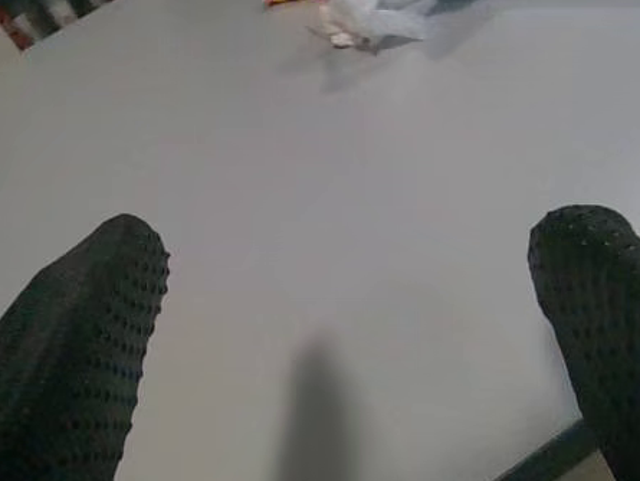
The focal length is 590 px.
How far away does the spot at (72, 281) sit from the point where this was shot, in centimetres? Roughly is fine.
approx. 7 centimetres
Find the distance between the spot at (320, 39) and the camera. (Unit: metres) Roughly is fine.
approx. 0.36 metres
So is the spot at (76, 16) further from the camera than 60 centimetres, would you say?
yes
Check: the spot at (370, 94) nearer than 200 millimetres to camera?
no
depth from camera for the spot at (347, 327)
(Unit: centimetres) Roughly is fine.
approx. 18 centimetres
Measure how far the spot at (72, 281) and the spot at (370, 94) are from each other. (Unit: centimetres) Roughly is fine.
approx. 23 centimetres
